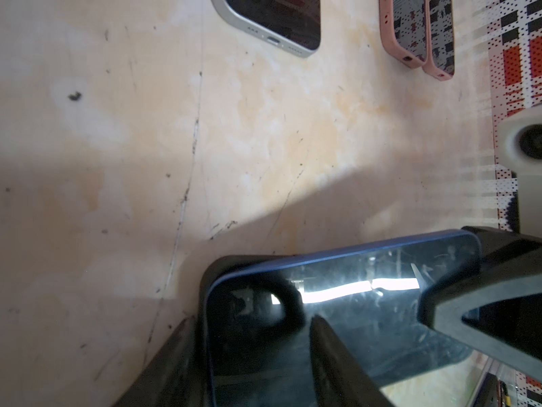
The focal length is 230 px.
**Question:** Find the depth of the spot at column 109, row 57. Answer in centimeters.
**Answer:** around 7.8 cm

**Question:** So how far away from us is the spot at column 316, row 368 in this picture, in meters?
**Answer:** around 0.090 m

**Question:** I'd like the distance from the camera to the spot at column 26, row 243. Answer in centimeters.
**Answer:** around 6.5 cm

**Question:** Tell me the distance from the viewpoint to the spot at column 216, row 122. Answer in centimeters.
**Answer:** around 10.5 cm

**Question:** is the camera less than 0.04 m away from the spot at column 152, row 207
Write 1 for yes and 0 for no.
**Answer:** 0

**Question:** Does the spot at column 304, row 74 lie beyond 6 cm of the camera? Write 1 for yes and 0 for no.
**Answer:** 1

